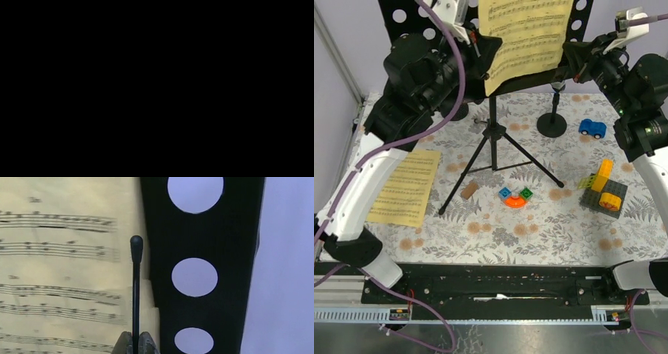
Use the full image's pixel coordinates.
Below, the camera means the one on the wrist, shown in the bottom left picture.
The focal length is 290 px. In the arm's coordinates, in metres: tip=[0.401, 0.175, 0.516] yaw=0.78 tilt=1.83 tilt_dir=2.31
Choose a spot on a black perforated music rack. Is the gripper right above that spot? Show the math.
Black perforated music rack: at (232, 240)
Going straight down, the gripper lands at: (136, 338)
Offset right in the picture ≈ 0.049 m
Offset up in the picture ≈ 0.004 m
Picture right, in the arm's axes = (cos(yaw), sin(yaw)) = (cos(0.78), sin(0.78)) = (0.711, 0.703)
Picture up, in the arm's axes = (-sin(yaw), cos(yaw)) = (-0.703, 0.711)
Move = offset right × picture right + offset up × picture up = 0.049 × (0.711, 0.703) + 0.004 × (-0.703, 0.711) = (0.032, 0.037) m
Goal = tip + move = (0.401, 0.175) + (0.032, 0.037) = (0.433, 0.212) m
Length of the move = √(0.032² + 0.037²) = 0.049 m
Lined up (within 0.02 m)? 0.049 ≥ 0.02, so no
